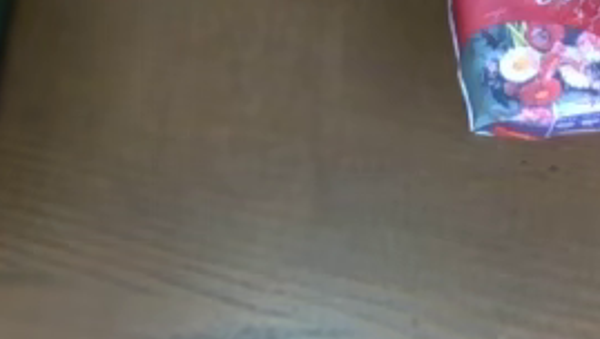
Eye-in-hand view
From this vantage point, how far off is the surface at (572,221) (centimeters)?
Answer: 32.1
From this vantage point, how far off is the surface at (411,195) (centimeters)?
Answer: 33.2
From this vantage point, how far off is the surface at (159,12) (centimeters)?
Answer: 35.3
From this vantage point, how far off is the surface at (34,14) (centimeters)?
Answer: 36.2
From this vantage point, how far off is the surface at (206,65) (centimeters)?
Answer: 34.9
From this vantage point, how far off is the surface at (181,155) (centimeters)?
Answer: 34.9
